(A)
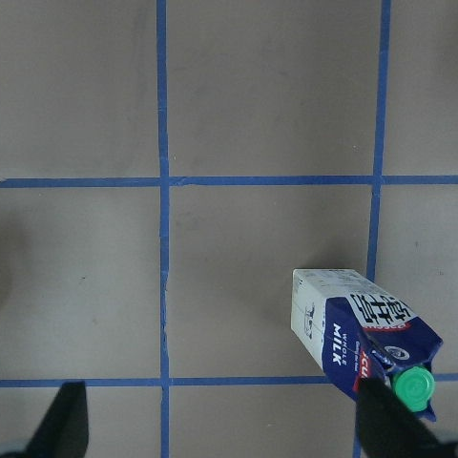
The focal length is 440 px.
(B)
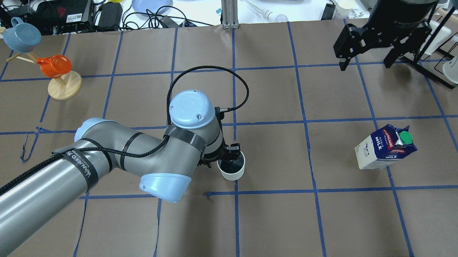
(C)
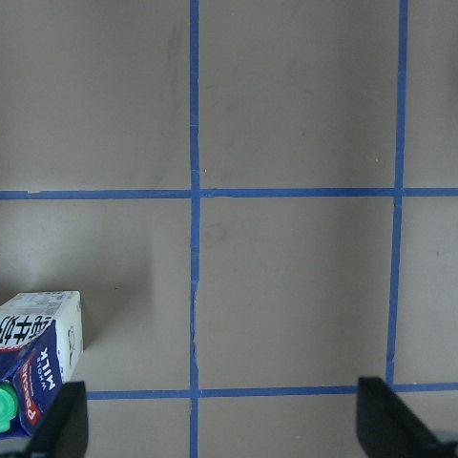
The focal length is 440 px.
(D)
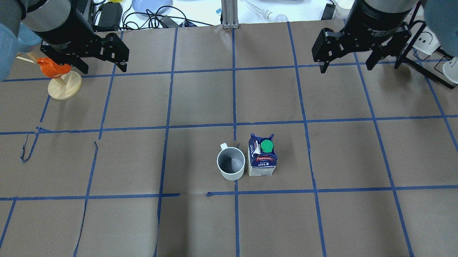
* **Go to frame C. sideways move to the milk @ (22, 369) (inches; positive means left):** +5.4
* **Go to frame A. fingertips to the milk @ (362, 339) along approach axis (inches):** 7.2
